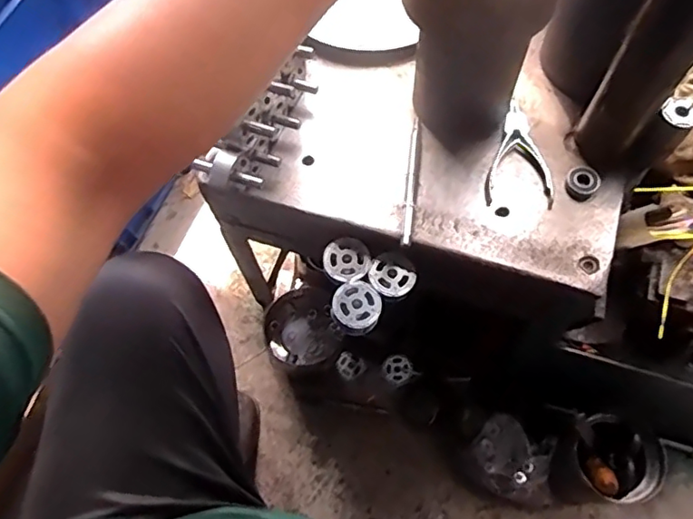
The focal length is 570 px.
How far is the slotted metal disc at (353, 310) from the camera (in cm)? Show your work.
Edge pixels: (356, 281), (356, 334)
Actual span ~ 5.7 cm
Span in pixels = 334 - 281 = 53 px
Distance = focal length * actual span / span in pixels = 570 * 5.7 / 53 = 61.3 cm
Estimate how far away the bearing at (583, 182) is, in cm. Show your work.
Edge pixels: (565, 183), (600, 183)
Actual span ~ 3.9 cm
Span in pixels = 600 - 565 = 35 px
Distance = focal length * actual span / span in pixels = 570 * 3.9 / 35 = 63.5 cm
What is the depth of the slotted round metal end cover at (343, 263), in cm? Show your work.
Edge pixels: (322, 260), (371, 260)
Actual span ~ 5.5 cm
Span in pixels = 371 - 322 = 49 px
Distance = focal length * actual span / span in pixels = 570 * 5.5 / 49 = 64.0 cm
